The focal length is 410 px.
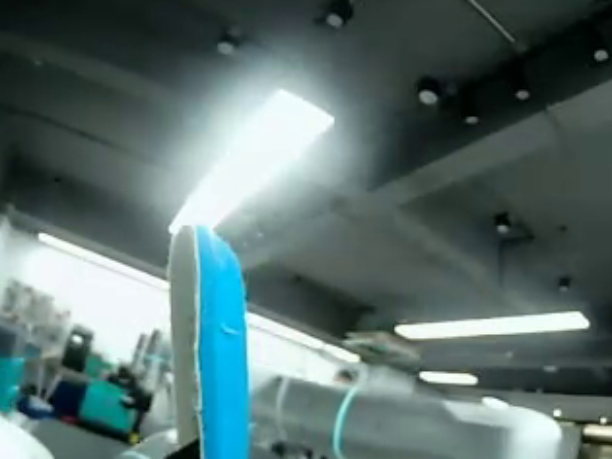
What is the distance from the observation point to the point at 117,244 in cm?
394.3

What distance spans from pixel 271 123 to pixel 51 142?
2.573m

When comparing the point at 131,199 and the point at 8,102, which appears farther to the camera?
the point at 131,199

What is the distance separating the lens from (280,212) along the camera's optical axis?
11.207ft

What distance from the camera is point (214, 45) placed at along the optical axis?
2.129 metres

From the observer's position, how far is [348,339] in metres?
4.745

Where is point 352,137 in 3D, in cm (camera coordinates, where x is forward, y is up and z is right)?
(254.4, 58.1, 30.5)

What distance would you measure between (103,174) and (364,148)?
2358mm

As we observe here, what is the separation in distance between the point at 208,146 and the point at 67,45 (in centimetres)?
125.0

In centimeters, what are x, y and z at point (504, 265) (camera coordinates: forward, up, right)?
(328.3, -23.9, 173.8)

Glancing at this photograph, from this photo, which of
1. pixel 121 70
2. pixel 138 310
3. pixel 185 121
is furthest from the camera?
pixel 138 310

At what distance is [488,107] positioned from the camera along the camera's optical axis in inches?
75.12

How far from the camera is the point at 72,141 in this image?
3.070 m

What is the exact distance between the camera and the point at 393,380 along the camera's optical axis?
16.506 ft

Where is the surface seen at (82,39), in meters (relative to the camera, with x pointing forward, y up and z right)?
(2.146, 1.281, -1.322)

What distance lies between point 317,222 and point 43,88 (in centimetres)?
235.3

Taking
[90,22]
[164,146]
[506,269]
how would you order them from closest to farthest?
[90,22] → [164,146] → [506,269]

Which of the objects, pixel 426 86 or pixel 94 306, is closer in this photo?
pixel 426 86

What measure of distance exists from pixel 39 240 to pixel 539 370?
6.445 m

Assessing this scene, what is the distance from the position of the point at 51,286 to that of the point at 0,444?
14.625 ft

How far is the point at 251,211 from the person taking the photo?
3501 millimetres

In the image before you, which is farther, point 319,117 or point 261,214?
point 261,214

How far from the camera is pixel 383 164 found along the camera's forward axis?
8.459 ft
